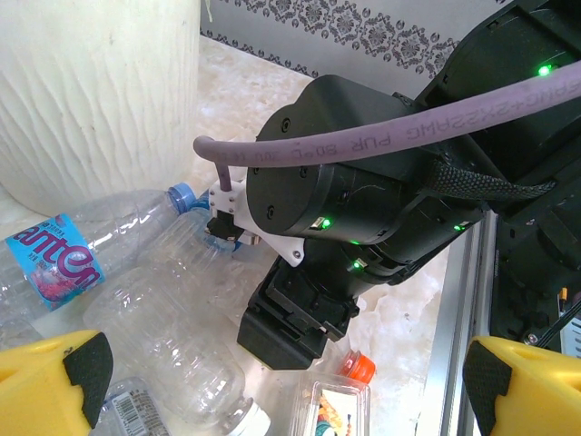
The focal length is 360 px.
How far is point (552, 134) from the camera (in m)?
0.13
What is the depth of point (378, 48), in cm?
61.6
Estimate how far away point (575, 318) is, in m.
0.40
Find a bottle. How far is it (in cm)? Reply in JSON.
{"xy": [59, 258], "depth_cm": 28.1}
